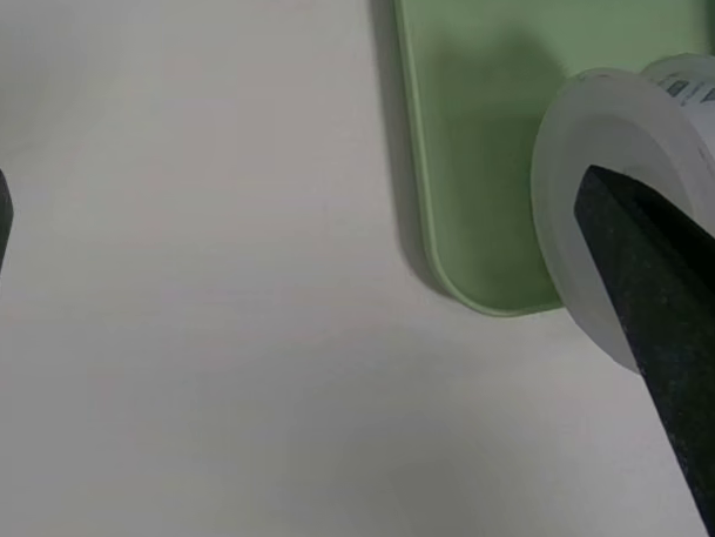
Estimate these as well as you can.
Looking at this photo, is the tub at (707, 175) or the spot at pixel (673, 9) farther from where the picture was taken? the spot at pixel (673, 9)
